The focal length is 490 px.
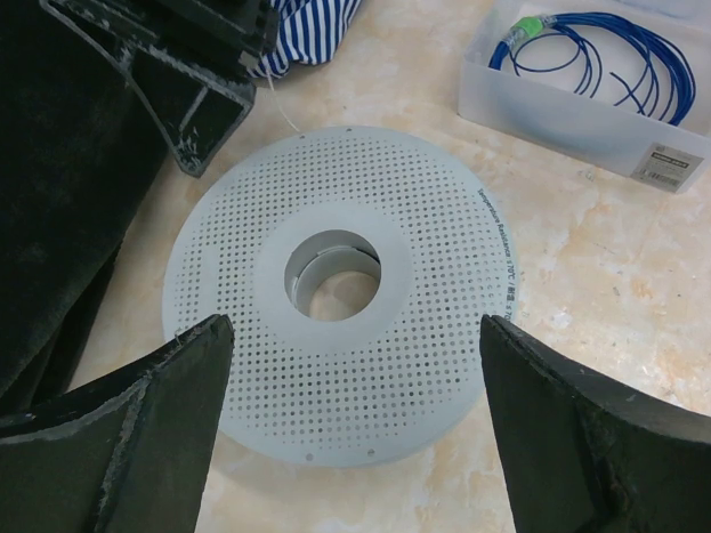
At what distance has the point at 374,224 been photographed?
280mm

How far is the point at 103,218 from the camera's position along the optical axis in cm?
31.6

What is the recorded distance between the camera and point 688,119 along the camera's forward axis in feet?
1.13

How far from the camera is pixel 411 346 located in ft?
0.82

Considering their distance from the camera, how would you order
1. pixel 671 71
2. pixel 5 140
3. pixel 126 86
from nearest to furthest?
pixel 5 140, pixel 126 86, pixel 671 71

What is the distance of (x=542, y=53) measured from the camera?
385 millimetres

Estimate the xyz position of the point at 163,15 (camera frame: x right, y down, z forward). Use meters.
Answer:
(-0.090, -0.117, 0.228)

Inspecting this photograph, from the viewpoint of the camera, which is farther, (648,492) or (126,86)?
(126,86)

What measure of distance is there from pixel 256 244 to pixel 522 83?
198 millimetres

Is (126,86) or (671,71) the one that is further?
(671,71)

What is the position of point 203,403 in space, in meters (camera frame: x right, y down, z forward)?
(-0.037, 0.034, 0.121)

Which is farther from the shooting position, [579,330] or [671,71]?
[671,71]

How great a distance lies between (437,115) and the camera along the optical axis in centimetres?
38.4

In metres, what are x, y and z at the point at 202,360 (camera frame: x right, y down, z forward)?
(-0.037, 0.023, 0.121)

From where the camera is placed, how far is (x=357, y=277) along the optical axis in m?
0.34

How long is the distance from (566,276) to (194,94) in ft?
0.82

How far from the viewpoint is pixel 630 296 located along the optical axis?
30.9cm

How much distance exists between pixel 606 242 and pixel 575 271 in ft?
0.10

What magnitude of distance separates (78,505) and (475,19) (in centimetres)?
44.7

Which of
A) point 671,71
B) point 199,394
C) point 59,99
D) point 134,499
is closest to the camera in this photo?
point 134,499

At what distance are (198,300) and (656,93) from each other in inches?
13.78

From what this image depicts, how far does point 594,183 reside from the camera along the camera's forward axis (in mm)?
342

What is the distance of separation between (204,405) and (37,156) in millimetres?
228
